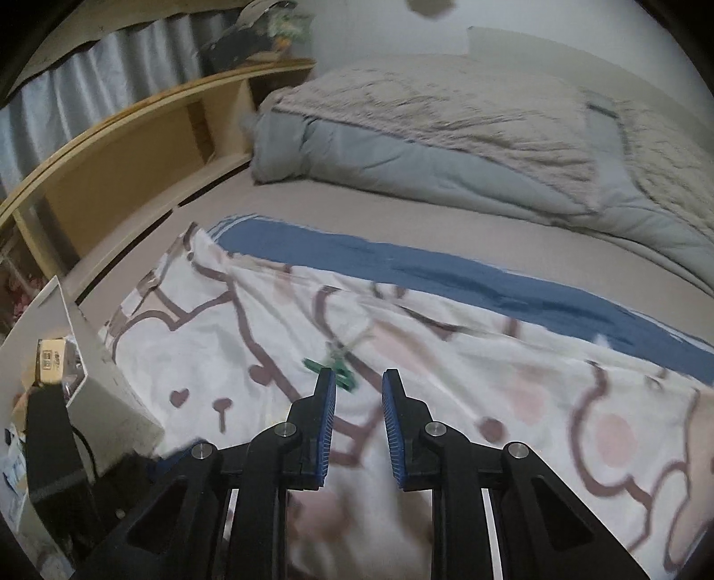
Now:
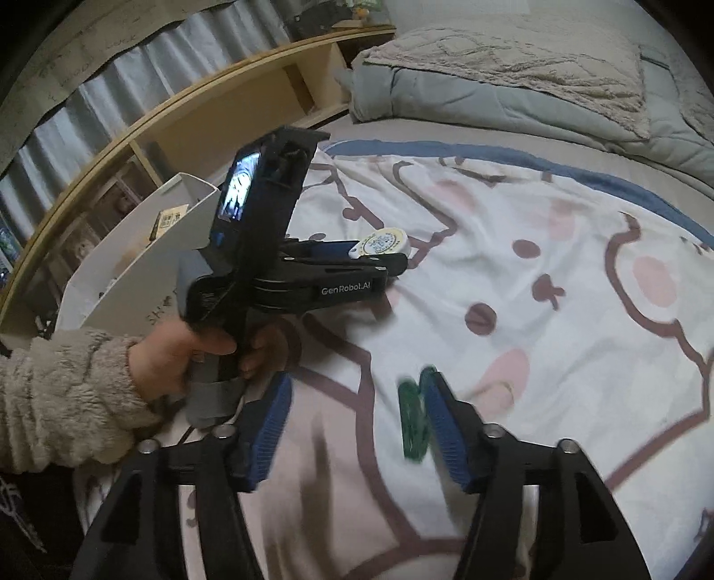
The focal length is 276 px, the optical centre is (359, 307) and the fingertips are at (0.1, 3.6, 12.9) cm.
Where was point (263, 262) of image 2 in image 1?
out of view
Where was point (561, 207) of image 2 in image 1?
[528, 373]
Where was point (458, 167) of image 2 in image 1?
[400, 302]
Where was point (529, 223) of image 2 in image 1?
[494, 395]
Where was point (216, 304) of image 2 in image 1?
out of view
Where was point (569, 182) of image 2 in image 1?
[536, 332]
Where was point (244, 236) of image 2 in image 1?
out of view
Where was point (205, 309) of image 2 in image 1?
out of view
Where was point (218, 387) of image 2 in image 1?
out of view
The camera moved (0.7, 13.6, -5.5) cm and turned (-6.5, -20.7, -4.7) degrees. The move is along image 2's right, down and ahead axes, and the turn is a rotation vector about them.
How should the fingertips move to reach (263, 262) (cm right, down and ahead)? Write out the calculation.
In image 1: out of view, so can't triangulate
Estimated depth ≈ 14.2 cm
Right of the camera ≈ -5.2 cm
Down from the camera ≈ -2.4 cm
From the fingertips = (right, down, depth) - fingertips = (-5.2, -2.4, 14.2) - (0.1, 3.6, 12.9) = (-5.3, -6.0, 1.3) cm
Between the fingers? no
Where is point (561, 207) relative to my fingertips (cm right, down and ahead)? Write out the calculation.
In image 1: (528, 373)
Lens distortion: too large to triangulate
Estimated depth ≈ 18.5 cm
Right of the camera ≈ 18.0 cm
Down from the camera ≈ -8.9 cm
From the fingertips = (right, down, depth) - fingertips = (18.0, -8.9, 18.5) - (0.1, 3.6, 12.9) = (17.9, -12.5, 5.6) cm
Between the fingers? no
